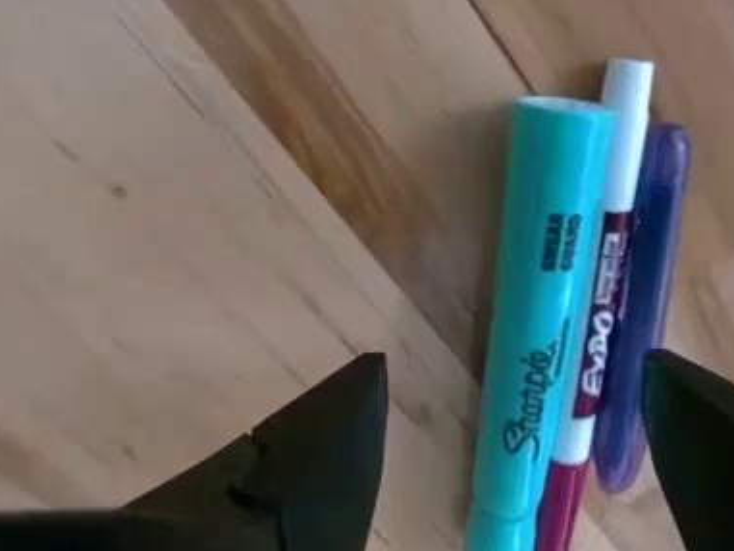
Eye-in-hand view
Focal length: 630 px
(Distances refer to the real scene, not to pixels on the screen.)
<question>For the log: distance between the point at (507, 6) and the point at (282, 72)? Roughly is fine.</question>
<answer>My estimate is 43 mm.</answer>
<question>If I'm looking through this camera, how far away is the point at (507, 6)? Roughly is fine.</question>
<answer>110 mm or so.</answer>
<question>Which of the point at (609, 214) and the point at (168, 496) is at the front, depth-wise?</question>
<answer>That would be the point at (168, 496).</answer>
<question>From this vantage point, how far off is the point at (517, 490)? Roughly is fine.</question>
<answer>Somewhere near 135 mm.</answer>
<question>i need the depth for the point at (499, 114)
Roughly is fine.</question>
<answer>About 118 mm from the camera.</answer>
<question>Distance of the point at (197, 426) from camera < 300 mm?</question>
<answer>yes</answer>
<question>what depth is the point at (282, 72) at
Roughly is fine.</question>
<answer>It's roughly 115 mm from the lens.</answer>
<question>I need the actual distance from the point at (499, 114) to the point at (517, 490), not the on-screen one. Roughly is fine.</question>
<answer>I get 81 mm.</answer>
